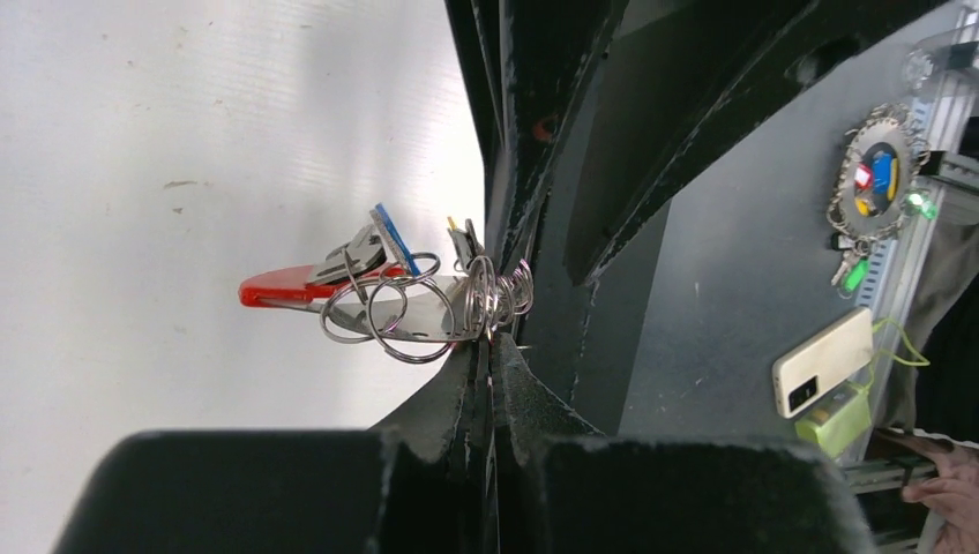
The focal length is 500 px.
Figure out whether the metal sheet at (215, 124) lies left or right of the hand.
Left!
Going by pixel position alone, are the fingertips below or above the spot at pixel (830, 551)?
The fingertips appear above the spot at pixel (830, 551) in the image.
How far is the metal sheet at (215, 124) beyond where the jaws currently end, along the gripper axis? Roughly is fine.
Close to 19 cm.
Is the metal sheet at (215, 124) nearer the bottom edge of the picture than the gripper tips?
No.
